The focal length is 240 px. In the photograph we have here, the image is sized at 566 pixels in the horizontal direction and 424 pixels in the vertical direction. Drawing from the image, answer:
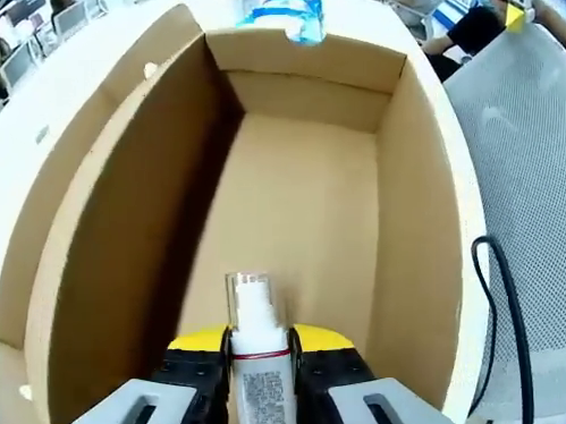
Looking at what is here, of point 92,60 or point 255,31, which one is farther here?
point 92,60

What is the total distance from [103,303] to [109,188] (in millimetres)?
57

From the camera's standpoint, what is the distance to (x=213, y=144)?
0.192m

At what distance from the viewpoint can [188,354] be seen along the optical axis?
74mm

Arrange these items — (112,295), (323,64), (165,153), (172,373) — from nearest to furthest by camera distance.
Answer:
1. (172,373)
2. (112,295)
3. (165,153)
4. (323,64)

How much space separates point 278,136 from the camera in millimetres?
203

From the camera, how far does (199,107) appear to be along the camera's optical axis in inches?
6.22

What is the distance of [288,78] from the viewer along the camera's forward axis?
6.71 inches

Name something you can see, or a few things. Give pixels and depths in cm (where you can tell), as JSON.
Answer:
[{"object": "small white bottle", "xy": [261, 388], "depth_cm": 8.3}, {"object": "open cardboard shoe box", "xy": [112, 223], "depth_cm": 9.5}, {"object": "black cable", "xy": [520, 332]}]

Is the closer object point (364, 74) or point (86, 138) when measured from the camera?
point (364, 74)

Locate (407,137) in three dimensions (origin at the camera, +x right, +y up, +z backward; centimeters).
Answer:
(8.2, 4.9, -13.7)

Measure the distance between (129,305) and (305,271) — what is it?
114 mm

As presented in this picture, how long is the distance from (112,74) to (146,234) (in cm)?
19.2

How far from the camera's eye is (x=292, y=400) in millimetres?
82

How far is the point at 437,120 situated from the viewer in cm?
10.0

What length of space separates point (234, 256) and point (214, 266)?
0.015 m

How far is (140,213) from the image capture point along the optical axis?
0.380ft

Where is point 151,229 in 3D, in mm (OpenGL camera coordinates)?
(-78, -10, -128)
